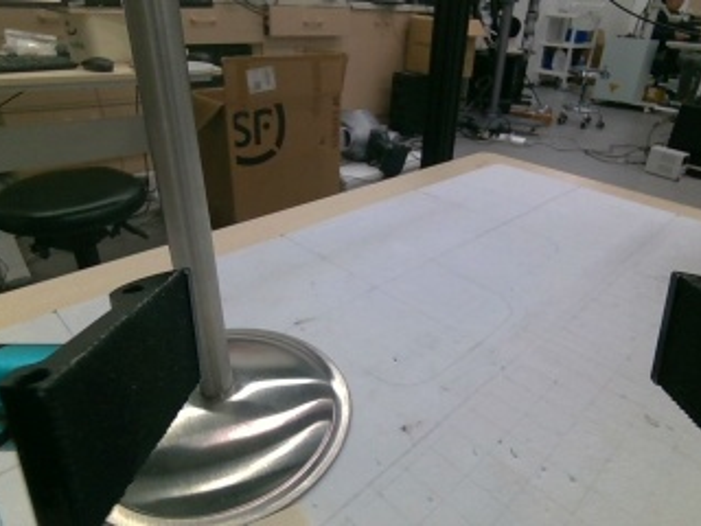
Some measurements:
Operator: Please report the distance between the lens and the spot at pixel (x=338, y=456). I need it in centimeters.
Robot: 24.6 cm
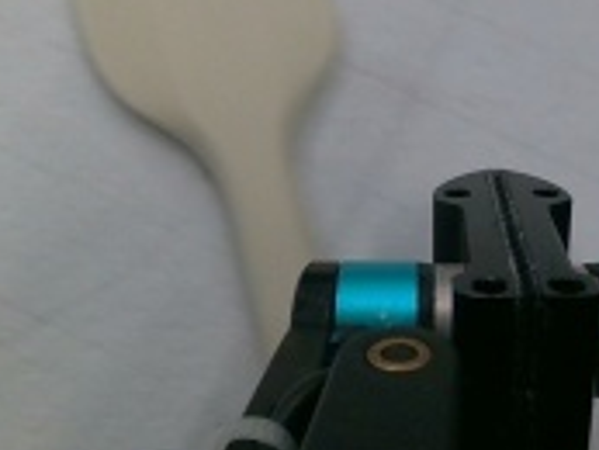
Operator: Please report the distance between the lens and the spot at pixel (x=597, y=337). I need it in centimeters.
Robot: 7.1 cm
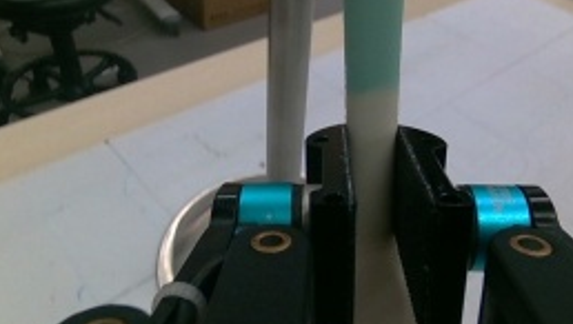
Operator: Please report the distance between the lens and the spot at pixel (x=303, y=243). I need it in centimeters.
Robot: 6.8 cm
